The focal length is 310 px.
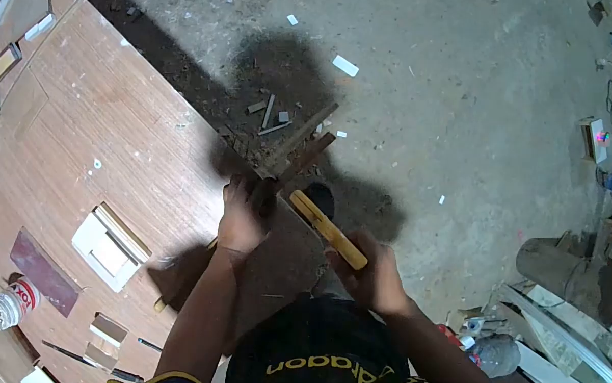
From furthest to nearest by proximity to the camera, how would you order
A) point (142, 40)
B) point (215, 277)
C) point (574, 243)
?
point (574, 243) > point (142, 40) > point (215, 277)

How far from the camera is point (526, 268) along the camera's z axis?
1.645 meters

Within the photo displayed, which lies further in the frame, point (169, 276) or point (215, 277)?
point (169, 276)

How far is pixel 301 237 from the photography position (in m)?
0.593

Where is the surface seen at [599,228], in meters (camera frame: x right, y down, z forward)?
(2.502, 0.189, 1.776)

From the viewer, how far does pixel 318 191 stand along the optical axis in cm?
136.3

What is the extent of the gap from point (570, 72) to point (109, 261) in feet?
8.599

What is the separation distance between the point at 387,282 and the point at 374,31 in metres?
1.259

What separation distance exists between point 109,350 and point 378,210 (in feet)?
3.989

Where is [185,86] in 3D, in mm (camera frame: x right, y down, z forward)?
(-512, -466, 1231)

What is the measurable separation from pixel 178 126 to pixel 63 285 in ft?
1.377

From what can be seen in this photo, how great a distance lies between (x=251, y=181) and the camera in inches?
20.03

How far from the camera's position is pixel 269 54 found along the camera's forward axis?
1252mm

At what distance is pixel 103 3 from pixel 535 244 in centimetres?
286.6

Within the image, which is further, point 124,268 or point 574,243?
point 574,243

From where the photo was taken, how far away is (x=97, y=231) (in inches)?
19.05

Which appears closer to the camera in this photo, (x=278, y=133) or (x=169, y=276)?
(x=169, y=276)

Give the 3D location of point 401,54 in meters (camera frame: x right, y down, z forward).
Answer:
(0.434, -0.647, 1.312)

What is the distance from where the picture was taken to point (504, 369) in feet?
4.719

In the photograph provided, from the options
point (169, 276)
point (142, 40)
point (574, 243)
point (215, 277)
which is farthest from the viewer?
point (574, 243)

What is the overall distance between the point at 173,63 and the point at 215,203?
959 millimetres

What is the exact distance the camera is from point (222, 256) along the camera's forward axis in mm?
487

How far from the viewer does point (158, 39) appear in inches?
45.91
